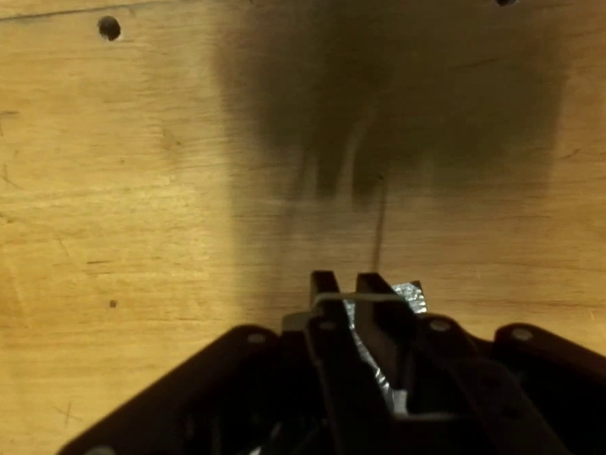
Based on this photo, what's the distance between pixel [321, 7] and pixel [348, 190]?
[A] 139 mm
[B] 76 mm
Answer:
[B]
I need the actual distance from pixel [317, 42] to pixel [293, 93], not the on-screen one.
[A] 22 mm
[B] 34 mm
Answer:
[A]
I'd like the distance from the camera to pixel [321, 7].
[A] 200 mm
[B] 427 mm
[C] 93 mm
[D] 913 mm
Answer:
[A]
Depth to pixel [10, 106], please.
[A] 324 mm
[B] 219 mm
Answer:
[B]
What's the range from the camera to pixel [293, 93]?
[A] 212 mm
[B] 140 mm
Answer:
[A]
